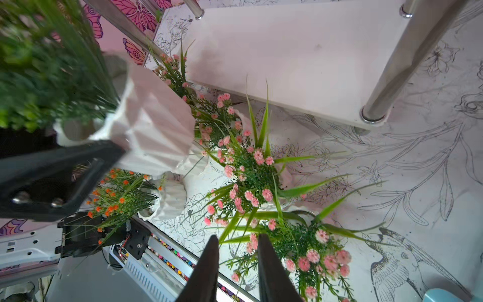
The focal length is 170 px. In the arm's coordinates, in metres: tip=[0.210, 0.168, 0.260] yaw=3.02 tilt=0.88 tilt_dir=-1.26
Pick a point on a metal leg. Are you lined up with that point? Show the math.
Metal leg: pixel (435, 14)
Spot straight below the gripper: (279, 227)
Error right in the picture ~ 0.126 m
Error up in the picture ~ 0.132 m
Picture right, in the arm's axes = (cos(yaw), sin(yaw)) = (cos(3.02), sin(3.02)) = (-0.993, 0.121)
Picture up, in the arm's axes = (-sin(yaw), cos(yaw)) = (-0.121, -0.993)
Move = error right * picture right + error up * picture up = 0.126 * (-0.993, 0.121) + 0.132 * (-0.121, -0.993) = (-0.141, -0.116) m
Target = tip + move = (0.210, 0.168) + (-0.141, -0.116) = (0.069, 0.052) m
Distance to move = sqrt((-0.141)**2 + (-0.116)**2) = 0.183 m
Lined up (within 0.02 m)? 0.183 >= 0.02, so no
